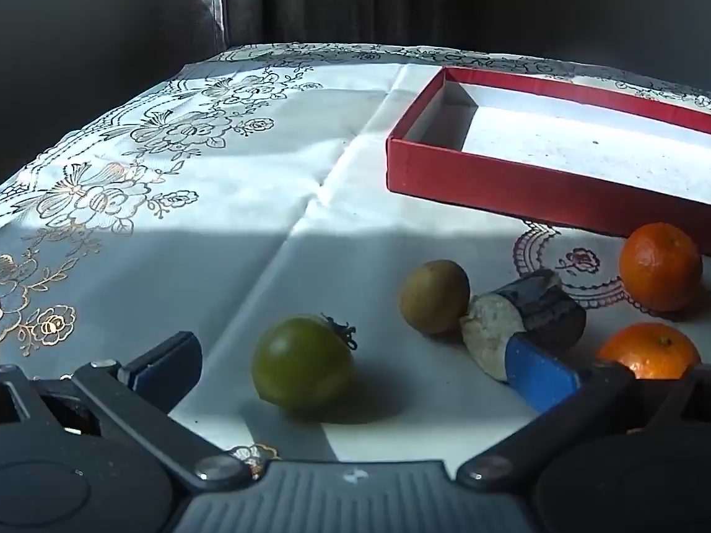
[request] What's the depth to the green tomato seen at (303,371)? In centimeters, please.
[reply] 14.3
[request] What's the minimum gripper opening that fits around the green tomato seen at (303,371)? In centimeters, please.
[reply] 3.5
